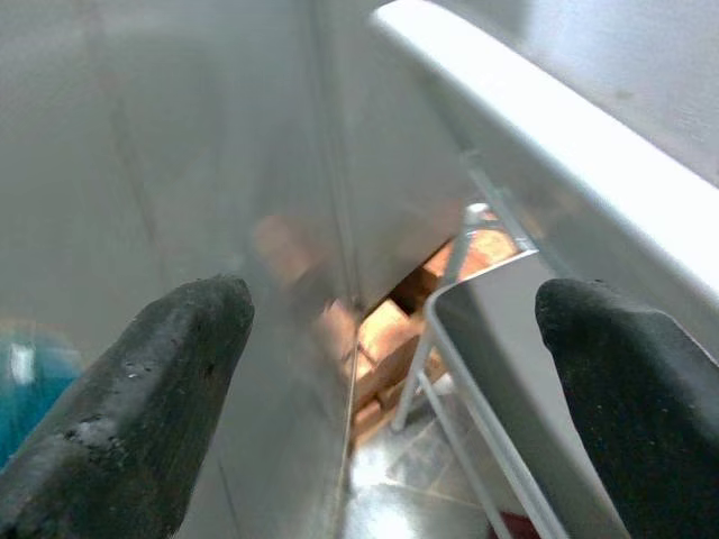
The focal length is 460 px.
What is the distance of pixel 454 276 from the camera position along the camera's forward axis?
54.8 centimetres

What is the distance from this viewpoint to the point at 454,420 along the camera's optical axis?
2.774 feet

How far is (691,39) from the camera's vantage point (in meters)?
0.53

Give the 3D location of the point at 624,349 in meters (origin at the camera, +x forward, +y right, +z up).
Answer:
(0.072, 0.043, -0.014)

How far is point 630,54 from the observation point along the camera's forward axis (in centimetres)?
58.8

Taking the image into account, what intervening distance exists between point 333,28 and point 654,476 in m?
0.43

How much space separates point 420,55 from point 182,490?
0.670 ft

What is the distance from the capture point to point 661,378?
6.4cm

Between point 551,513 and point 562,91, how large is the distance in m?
0.36

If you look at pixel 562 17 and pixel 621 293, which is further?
pixel 562 17

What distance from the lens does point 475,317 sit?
510 mm

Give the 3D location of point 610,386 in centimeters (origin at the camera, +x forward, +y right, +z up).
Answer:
(7.6, 4.3, -2.1)

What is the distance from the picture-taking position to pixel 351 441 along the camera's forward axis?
831mm

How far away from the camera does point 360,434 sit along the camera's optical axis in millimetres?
832

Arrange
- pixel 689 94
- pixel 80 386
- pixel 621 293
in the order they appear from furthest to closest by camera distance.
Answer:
1. pixel 689 94
2. pixel 621 293
3. pixel 80 386

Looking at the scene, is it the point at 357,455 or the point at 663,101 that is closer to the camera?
the point at 663,101

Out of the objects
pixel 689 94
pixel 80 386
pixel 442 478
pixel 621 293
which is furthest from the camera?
pixel 442 478

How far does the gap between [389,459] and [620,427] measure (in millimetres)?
812

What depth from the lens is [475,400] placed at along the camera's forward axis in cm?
45.4

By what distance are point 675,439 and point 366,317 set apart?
29.00 inches

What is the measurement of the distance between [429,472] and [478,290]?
1.410 feet

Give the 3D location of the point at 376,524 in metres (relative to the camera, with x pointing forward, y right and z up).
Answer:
(0.750, 0.032, -0.439)

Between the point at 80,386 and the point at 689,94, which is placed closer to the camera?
the point at 80,386
